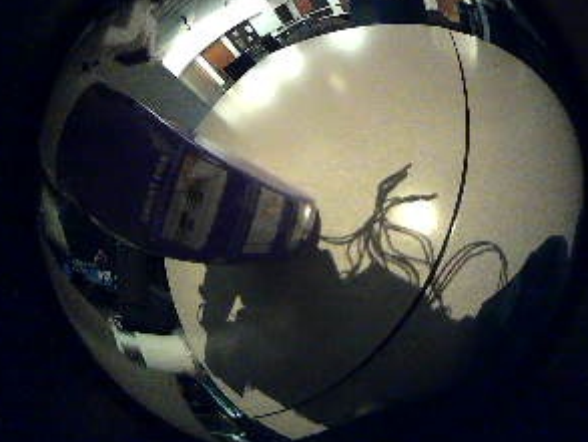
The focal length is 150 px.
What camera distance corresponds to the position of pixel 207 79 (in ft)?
7.265

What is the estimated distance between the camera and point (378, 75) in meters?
0.110

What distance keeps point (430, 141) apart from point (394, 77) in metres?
0.110

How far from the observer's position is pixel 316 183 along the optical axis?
11.7 centimetres

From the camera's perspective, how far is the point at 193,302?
16.3 cm

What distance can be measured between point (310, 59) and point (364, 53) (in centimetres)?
14.1

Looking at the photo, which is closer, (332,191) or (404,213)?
(404,213)

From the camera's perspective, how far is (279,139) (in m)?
0.158

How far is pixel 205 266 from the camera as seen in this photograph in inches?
6.43

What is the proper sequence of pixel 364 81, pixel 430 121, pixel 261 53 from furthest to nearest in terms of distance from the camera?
pixel 261 53, pixel 364 81, pixel 430 121

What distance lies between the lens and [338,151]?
0.113 m

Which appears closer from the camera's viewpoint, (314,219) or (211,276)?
(314,219)

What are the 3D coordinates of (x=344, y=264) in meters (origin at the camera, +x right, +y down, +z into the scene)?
(0.030, 0.028, 0.091)

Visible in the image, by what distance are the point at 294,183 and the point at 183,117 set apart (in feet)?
5.707

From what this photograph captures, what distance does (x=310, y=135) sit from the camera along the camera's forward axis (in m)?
0.135

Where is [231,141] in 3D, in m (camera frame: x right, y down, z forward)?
(-0.111, -0.130, 0.226)

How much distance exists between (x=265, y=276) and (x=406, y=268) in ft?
0.317

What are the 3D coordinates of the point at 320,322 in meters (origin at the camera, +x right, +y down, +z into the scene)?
(0.015, 0.065, 0.088)

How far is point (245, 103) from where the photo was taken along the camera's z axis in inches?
10.75

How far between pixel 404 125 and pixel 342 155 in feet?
0.198

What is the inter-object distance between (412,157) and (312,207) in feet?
0.267

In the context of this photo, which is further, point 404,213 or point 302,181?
point 302,181

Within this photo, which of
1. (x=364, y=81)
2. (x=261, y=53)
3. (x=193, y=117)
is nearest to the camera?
(x=364, y=81)
